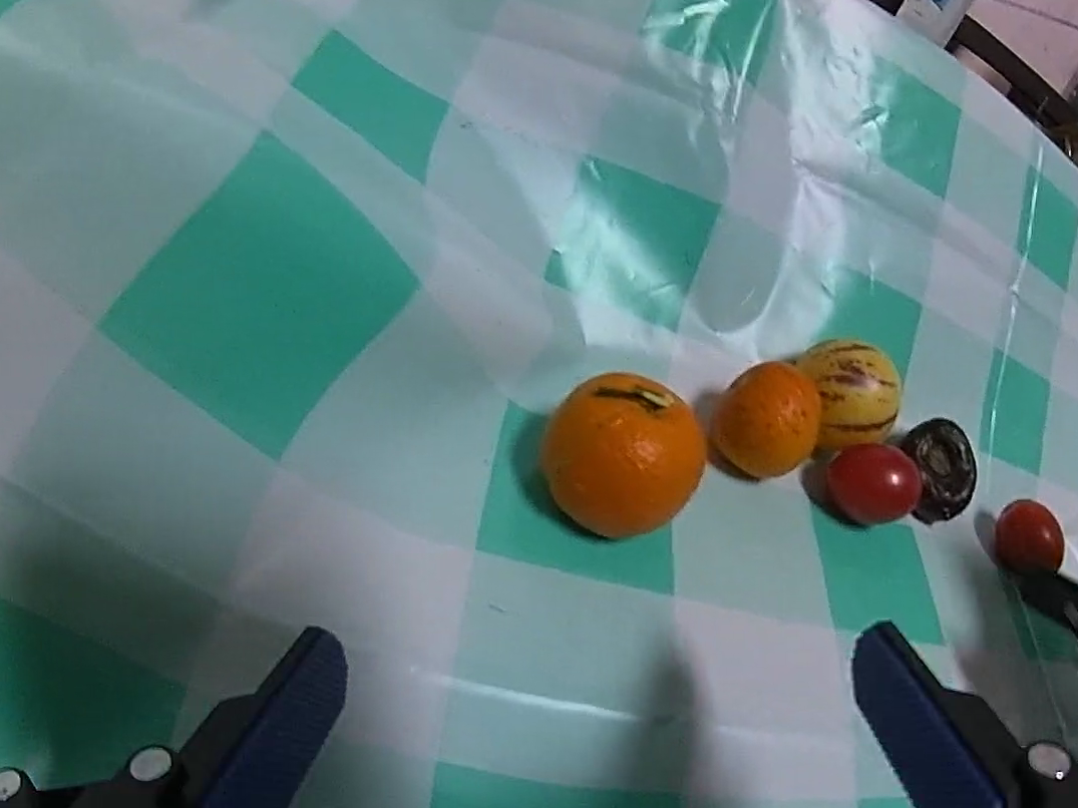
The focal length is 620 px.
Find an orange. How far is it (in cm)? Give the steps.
Location: (623, 444)
Edges: (569, 517), (675, 393)
Apparent size = sqrt((675 - 569)**2 + (517 - 393)**2) = 163 px
Physical size ~ 4.3 cm
Depth = focal length * physical size / apparent size = 620 * 4.3 / 163 = 16.4 cm
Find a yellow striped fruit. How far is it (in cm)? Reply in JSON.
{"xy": [856, 381], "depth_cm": 20.8}
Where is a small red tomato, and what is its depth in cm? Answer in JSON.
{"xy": [873, 480], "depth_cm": 20.3}
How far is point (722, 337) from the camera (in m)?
0.239
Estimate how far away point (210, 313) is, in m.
0.100
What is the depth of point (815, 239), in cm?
23.9
